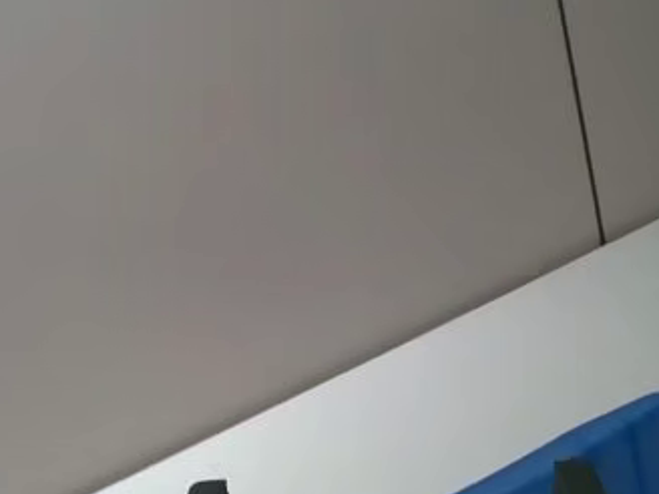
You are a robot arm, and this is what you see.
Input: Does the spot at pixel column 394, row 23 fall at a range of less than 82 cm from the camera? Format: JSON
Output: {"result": true}
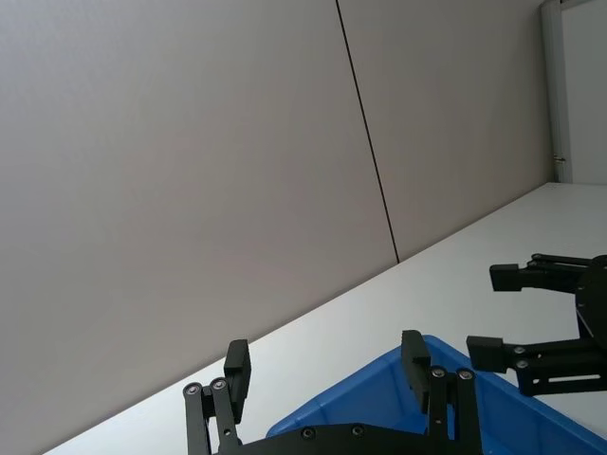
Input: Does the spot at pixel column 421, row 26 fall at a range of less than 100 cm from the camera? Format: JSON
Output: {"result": true}
